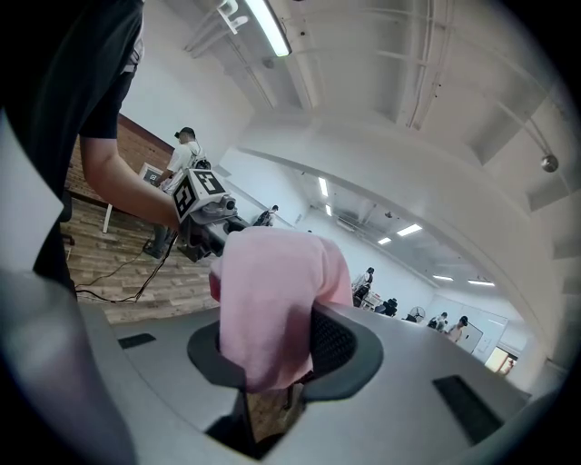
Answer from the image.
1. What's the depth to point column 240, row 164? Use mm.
2907
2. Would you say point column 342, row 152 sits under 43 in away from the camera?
nope
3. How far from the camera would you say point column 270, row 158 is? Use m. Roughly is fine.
2.22
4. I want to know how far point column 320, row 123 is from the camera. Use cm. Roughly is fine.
185
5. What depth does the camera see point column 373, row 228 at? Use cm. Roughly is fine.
517
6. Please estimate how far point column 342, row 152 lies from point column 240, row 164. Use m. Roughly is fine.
2.29
